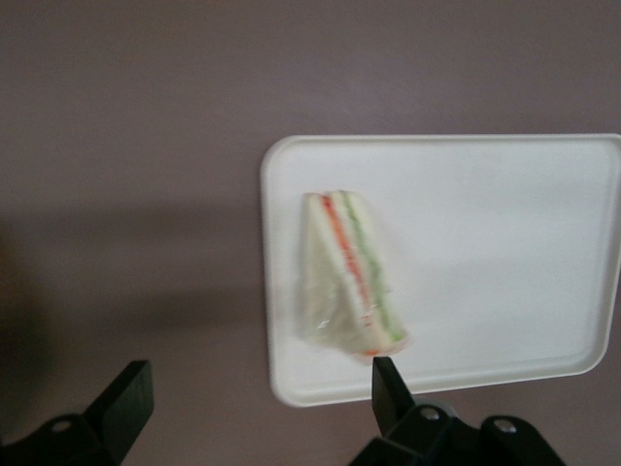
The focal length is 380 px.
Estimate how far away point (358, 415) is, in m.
0.404
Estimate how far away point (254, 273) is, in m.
0.355
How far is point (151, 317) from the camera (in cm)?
34.9
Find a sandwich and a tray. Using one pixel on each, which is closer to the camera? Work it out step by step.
Sandwich: at (348, 276), depth ≈ 30.6 cm
Tray: at (504, 243), depth ≈ 38.7 cm
Depths: 30.6 < 38.7
Closer: sandwich
